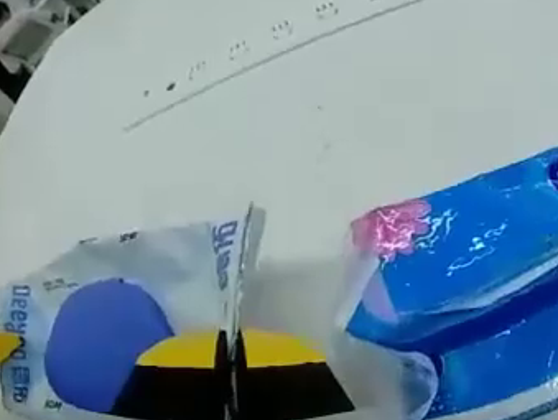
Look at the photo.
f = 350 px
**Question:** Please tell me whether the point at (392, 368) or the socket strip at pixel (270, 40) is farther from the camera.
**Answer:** The socket strip at pixel (270, 40) is more distant.

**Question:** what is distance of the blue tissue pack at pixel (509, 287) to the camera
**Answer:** Looks like 91 mm.

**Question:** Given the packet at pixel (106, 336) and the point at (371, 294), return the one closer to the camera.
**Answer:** The closer one is the point at (371, 294).

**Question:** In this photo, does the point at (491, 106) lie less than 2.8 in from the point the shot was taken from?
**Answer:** No

